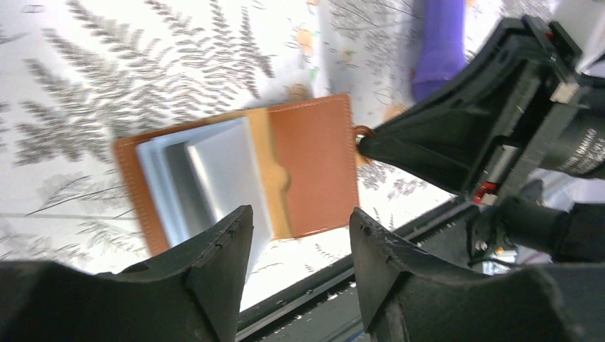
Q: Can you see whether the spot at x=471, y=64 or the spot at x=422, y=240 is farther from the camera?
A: the spot at x=422, y=240
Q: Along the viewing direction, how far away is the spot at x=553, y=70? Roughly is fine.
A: 140 mm
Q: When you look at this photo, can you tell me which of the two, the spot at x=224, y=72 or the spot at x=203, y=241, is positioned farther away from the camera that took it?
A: the spot at x=224, y=72
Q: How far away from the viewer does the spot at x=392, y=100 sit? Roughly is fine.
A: 293 mm
